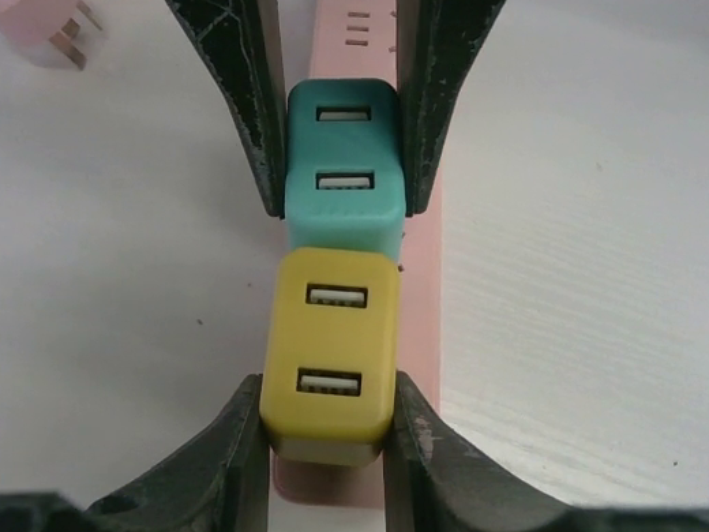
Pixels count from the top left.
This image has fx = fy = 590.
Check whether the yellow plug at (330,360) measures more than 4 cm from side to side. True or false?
false
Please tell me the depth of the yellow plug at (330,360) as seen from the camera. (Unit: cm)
11.3 cm
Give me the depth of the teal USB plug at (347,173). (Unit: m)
0.124 m
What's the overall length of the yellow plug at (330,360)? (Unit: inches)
1.7 in
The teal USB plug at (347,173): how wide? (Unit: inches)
1.0 in
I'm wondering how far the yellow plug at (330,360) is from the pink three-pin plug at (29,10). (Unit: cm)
17.6 cm
